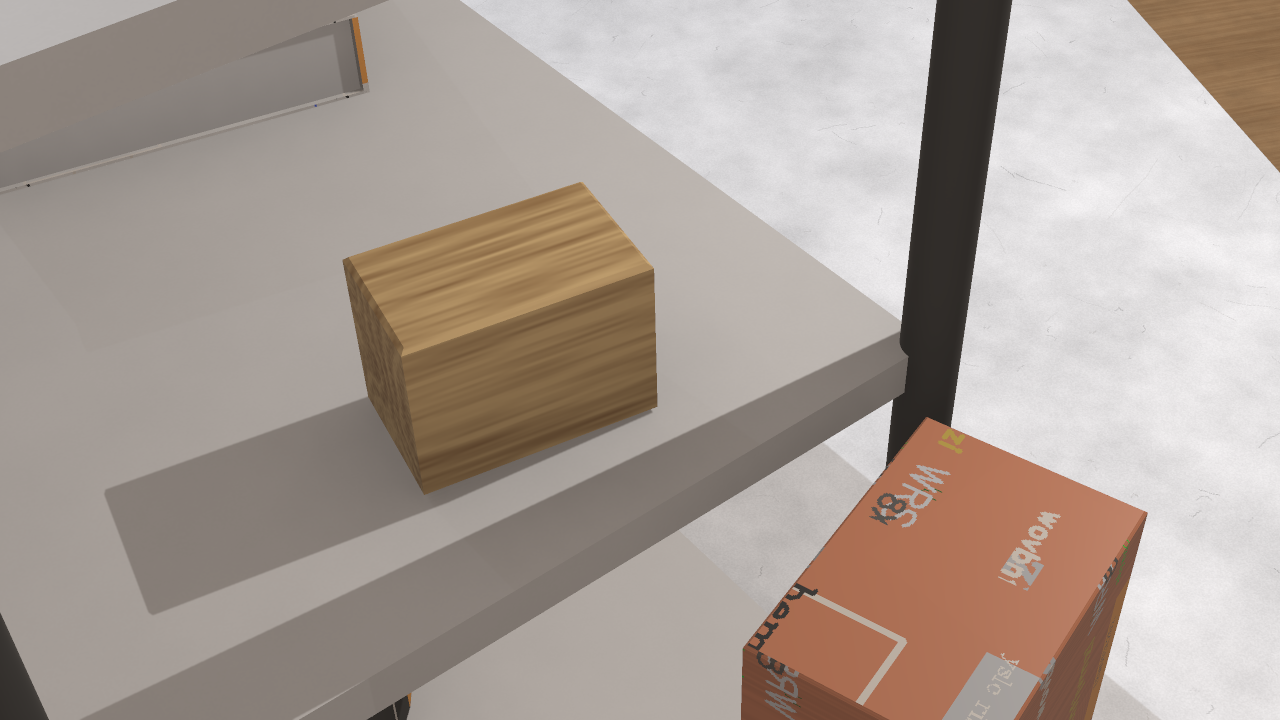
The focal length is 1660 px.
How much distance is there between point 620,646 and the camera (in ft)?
1.992

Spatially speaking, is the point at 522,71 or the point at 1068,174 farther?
the point at 1068,174

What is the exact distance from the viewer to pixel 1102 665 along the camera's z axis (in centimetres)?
46.5

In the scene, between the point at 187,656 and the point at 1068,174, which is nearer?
the point at 187,656

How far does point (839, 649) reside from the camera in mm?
397

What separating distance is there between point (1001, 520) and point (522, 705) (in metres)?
0.227

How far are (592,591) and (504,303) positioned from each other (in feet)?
0.818

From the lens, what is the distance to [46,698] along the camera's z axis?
0.379 metres

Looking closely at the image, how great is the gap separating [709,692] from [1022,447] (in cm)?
18.9

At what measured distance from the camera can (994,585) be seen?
1.346 feet

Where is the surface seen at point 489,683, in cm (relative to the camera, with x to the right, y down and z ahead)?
(-5.4, 11.6, 59.7)

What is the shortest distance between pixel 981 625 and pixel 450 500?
135mm

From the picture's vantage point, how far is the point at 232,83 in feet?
1.754

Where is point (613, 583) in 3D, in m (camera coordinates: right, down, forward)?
(-0.010, 0.085, 0.629)

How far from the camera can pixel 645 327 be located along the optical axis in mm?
421

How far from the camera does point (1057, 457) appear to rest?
0.690 m

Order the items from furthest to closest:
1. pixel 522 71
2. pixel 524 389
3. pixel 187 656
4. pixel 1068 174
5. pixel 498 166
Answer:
pixel 1068 174 → pixel 522 71 → pixel 498 166 → pixel 524 389 → pixel 187 656
